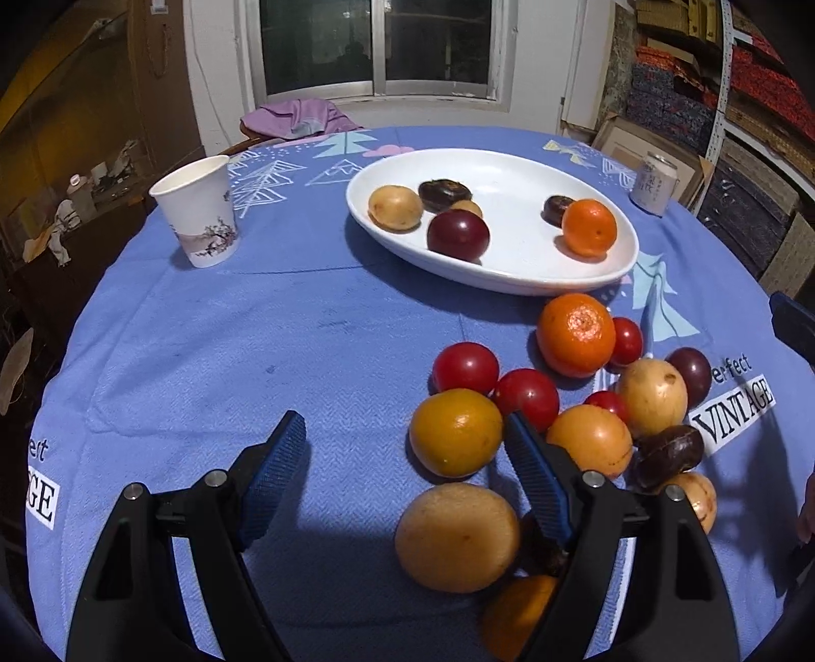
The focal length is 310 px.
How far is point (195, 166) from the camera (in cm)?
20.7
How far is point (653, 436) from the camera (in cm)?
11.4
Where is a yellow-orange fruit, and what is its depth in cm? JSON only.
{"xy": [455, 432], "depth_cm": 10.8}
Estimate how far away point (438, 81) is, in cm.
106.9
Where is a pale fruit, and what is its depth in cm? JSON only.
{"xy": [457, 537], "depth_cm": 8.5}
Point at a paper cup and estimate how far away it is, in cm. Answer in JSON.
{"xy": [195, 212], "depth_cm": 18.9}
